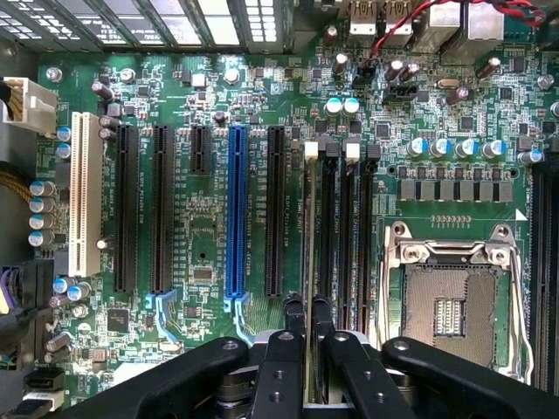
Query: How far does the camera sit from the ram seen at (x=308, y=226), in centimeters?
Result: Maybe 18.5 cm.
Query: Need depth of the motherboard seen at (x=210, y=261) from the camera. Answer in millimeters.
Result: Depth: 190 mm.
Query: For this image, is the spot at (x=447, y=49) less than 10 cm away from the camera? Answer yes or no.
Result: no
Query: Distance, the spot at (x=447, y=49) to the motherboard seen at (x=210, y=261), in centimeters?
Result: Roughly 16.9 cm in a straight line.
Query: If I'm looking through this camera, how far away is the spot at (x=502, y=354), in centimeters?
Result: The depth is 18.4 cm.
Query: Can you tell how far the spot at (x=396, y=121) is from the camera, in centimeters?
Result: Roughly 18.7 cm from the viewpoint.
